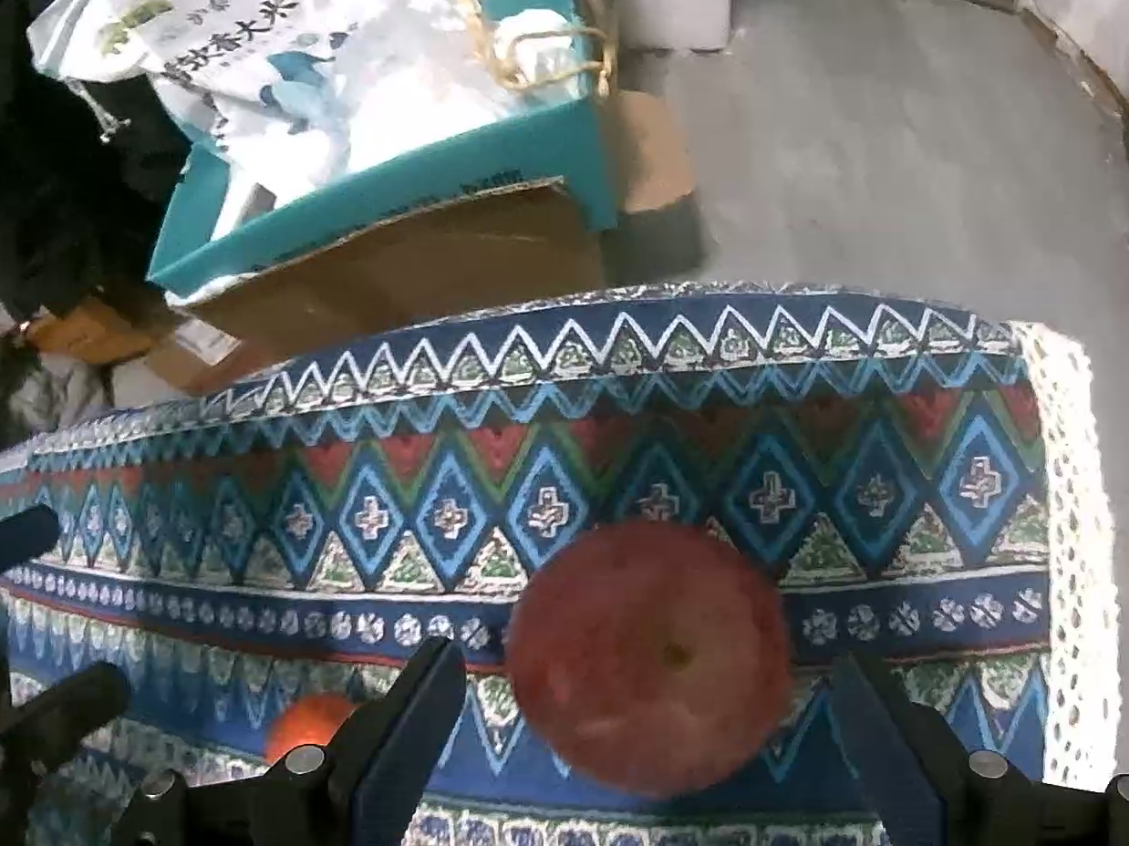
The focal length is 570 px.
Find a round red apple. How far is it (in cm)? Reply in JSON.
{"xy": [649, 656], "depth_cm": 11.8}
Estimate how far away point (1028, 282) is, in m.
0.594
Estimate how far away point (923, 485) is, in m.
0.165
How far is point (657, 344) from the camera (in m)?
0.180
